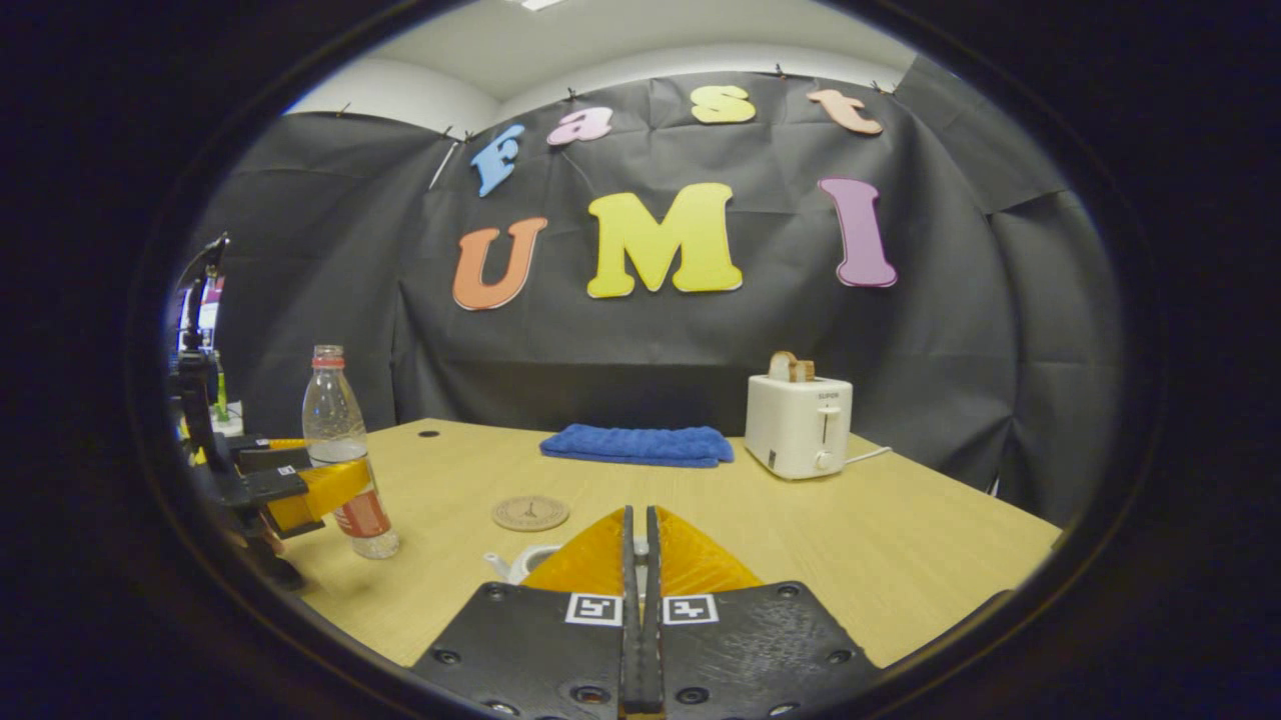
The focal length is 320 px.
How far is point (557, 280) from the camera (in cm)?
77.5
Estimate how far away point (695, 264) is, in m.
0.677
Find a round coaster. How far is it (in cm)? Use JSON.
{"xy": [529, 512], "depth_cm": 33.0}
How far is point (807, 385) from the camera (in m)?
0.417
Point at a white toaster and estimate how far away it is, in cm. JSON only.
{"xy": [798, 425], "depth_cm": 41.2}
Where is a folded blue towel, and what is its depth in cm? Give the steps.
Pixel: (636, 446)
Edge pixels: (540, 443), (732, 448)
Size in pixels = √((732 − 540)² + (448 − 443)²) = 192 px
Real size ≈ 36.6 cm
Distance = focal length × real size ÷ size in pixels = 320 × 36.6 ÷ 192 = 61.0 cm
